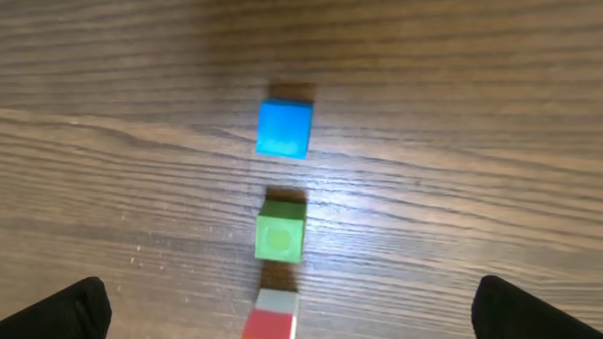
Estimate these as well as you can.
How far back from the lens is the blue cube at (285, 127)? about 191 millimetres
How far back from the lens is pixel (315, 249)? about 232 millimetres
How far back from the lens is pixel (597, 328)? about 233 millimetres
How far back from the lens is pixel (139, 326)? about 256 millimetres
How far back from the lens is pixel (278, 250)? about 205 millimetres
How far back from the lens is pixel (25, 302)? about 257 millimetres
